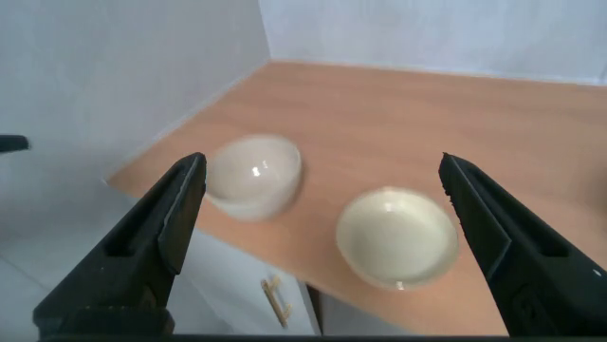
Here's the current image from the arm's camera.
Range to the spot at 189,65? Around 28.3 inches.
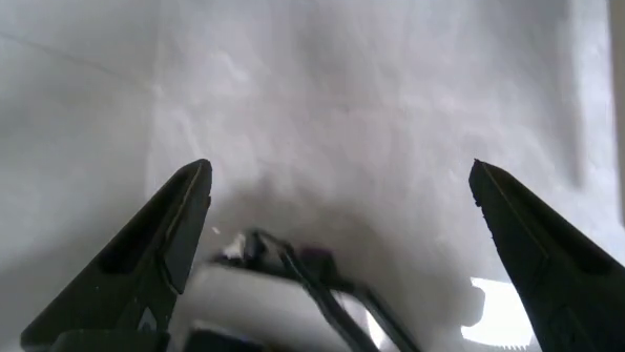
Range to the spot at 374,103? Around 25.0 inches.
